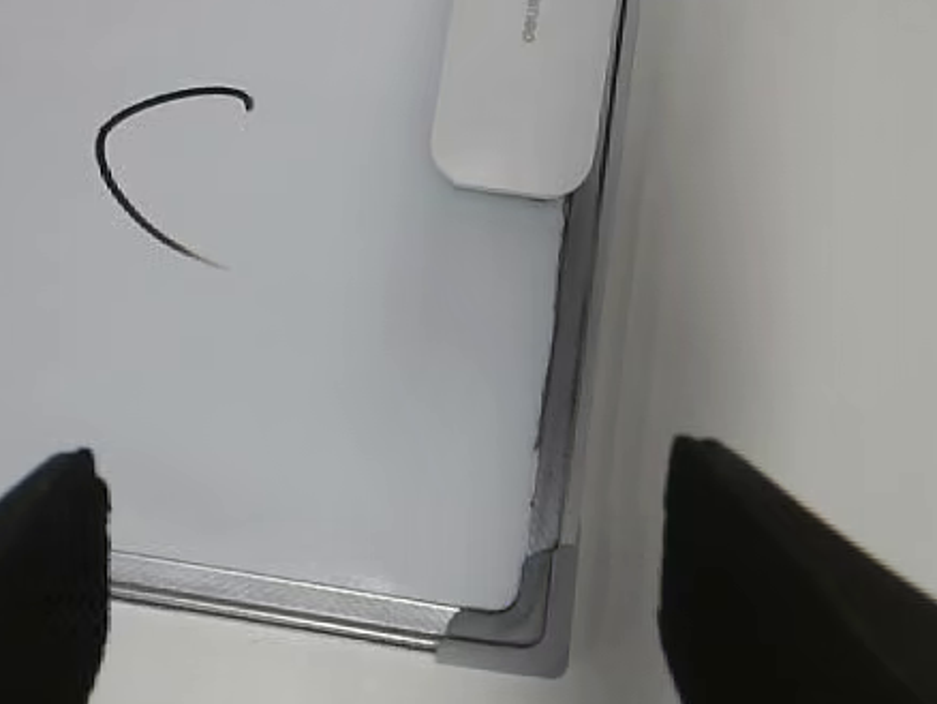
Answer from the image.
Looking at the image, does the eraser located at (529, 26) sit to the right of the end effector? yes
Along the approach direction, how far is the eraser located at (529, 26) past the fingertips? 33.5 cm in the pointing direction.
